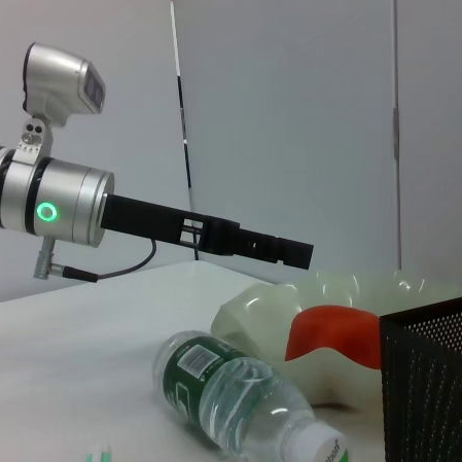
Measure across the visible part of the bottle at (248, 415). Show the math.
Real size: about 6.2 cm
Edge pixels: (221, 450), (282, 375)
Size in pixels = sqrt((282 - 221)^2 + (450 - 375)^2) = 97 px
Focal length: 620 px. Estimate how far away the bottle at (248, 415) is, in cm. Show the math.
Distance from the camera = focal length * real size / size in pixels = 620 * 6.2 / 97 = 39.6 cm
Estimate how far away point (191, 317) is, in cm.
69.4
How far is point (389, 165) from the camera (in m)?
0.604
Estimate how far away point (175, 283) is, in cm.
83.0
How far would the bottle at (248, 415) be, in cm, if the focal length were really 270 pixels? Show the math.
Distance from the camera = focal length * real size / size in pixels = 270 * 6.2 / 97 = 17.3 cm
